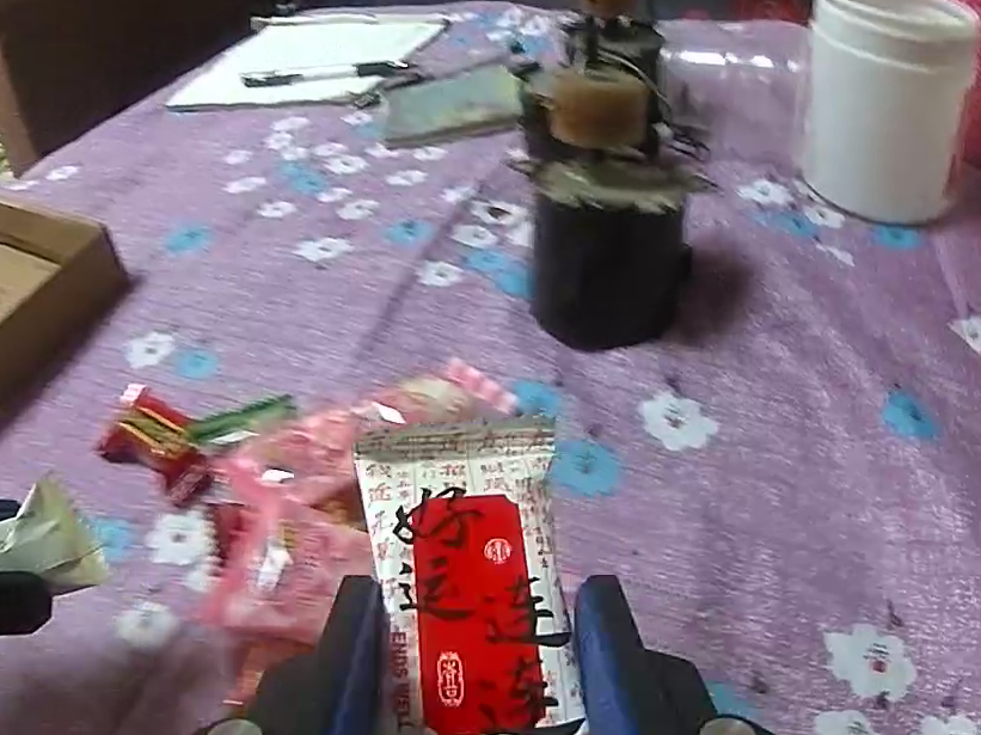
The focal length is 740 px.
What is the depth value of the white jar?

Roughly 25.4 centimeters from the viewpoint.

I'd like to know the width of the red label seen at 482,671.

That'd be about 2.0 centimeters.

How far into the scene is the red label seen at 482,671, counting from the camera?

I'd say 11.1 centimeters.

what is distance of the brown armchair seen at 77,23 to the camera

Maybe 115.8 centimeters.

